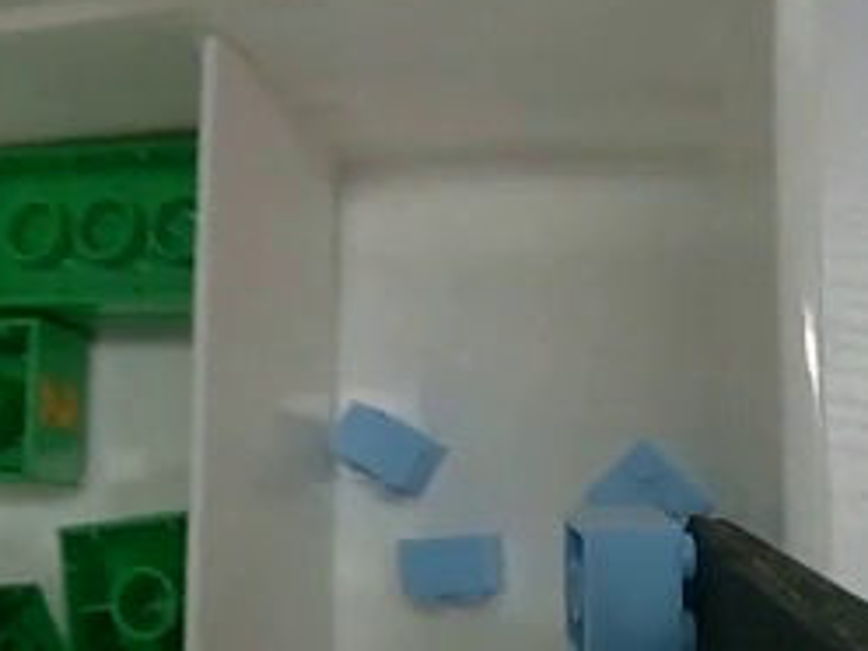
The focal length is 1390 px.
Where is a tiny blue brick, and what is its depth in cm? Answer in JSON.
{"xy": [379, 442], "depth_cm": 25.8}
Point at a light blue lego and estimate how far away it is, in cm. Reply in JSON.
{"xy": [628, 561], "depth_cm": 13.8}
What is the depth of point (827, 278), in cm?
24.9
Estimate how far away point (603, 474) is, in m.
0.254
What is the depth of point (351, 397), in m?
0.272
